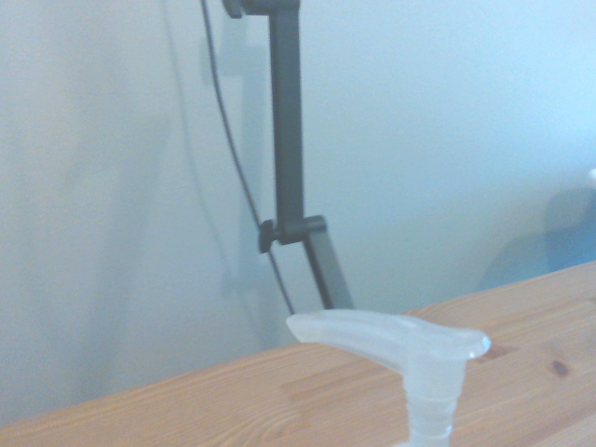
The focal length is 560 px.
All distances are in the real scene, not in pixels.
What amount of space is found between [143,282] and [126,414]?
0.290m

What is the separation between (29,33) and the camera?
0.478 meters

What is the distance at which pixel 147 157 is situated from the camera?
576mm

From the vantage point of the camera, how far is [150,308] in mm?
659

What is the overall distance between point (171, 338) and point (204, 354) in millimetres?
57

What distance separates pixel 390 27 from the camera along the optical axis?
64.8 cm

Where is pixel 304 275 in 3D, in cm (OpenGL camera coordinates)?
(0.9, -6.9, -74.8)

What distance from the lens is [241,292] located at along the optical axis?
0.715 m

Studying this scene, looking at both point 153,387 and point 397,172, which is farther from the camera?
point 397,172

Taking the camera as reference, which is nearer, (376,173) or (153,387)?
(153,387)

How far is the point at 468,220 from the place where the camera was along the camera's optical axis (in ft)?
2.887

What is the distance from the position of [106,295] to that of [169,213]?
11.5 centimetres

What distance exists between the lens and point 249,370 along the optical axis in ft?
1.356

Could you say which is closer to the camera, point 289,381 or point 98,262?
point 289,381

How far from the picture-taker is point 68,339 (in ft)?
2.052

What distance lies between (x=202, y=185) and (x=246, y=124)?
8.3cm

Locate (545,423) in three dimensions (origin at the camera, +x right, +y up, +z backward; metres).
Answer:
(0.171, -0.139, -0.396)
